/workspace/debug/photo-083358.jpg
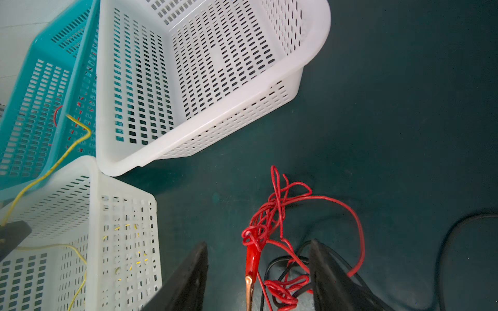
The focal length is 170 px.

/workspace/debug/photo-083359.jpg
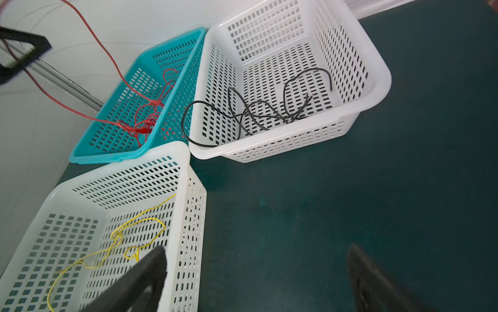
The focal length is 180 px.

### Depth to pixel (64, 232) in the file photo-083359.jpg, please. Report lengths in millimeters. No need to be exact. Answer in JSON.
{"answer_mm": 378}

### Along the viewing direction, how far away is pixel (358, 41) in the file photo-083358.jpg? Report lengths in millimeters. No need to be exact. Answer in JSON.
{"answer_mm": 217}

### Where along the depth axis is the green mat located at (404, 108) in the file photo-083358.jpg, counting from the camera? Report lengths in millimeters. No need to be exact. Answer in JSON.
{"answer_mm": 182}

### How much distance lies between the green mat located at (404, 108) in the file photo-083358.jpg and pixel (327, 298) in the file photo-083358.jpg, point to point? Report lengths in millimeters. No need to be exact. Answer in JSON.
{"answer_mm": 201}

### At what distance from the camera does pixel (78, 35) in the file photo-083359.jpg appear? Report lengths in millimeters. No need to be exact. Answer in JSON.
{"answer_mm": 533}

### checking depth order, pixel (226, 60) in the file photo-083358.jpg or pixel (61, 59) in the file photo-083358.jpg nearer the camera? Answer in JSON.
{"answer": "pixel (226, 60) in the file photo-083358.jpg"}

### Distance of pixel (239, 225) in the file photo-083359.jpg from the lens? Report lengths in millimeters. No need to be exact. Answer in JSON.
{"answer_mm": 295}

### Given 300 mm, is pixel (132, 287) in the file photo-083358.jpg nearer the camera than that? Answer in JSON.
{"answer": true}

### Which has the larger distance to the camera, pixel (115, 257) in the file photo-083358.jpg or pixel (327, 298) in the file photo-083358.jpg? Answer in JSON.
{"answer": "pixel (115, 257) in the file photo-083358.jpg"}

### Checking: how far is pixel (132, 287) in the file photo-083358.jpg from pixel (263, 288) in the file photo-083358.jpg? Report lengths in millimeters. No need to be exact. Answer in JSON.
{"answer_mm": 145}

